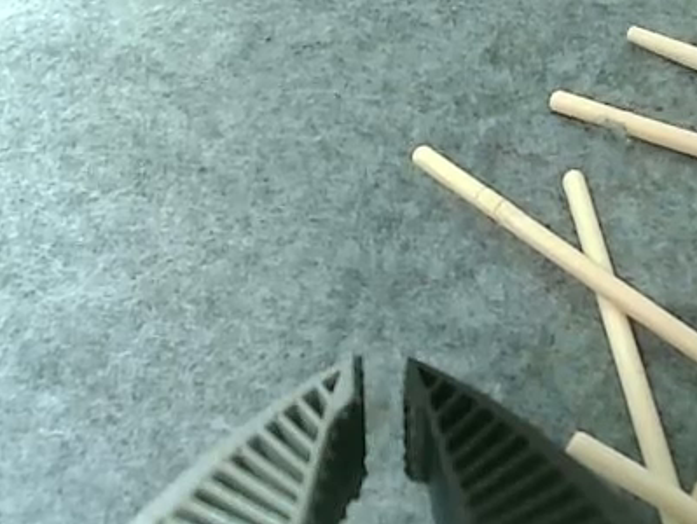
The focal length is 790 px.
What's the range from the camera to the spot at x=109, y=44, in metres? 0.236
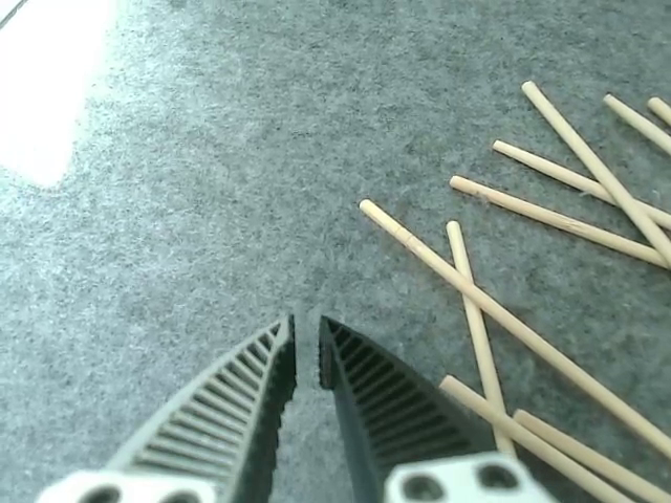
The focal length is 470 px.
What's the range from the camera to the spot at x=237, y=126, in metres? 0.233
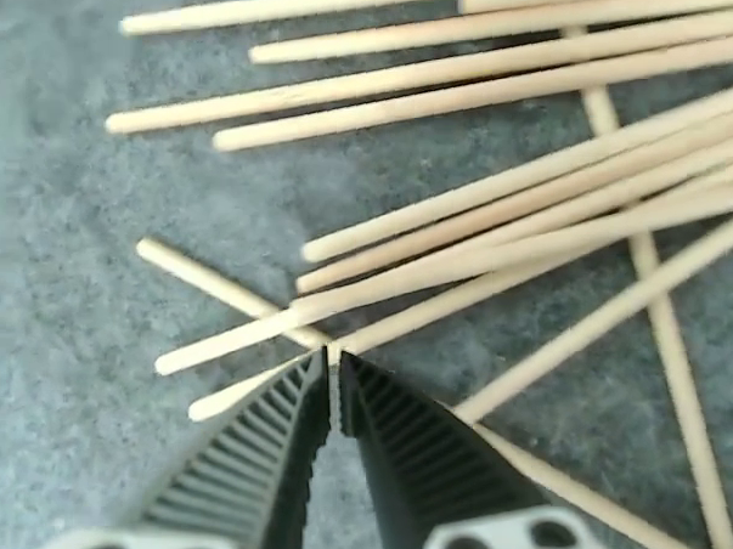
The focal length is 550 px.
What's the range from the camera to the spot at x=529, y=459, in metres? 0.148
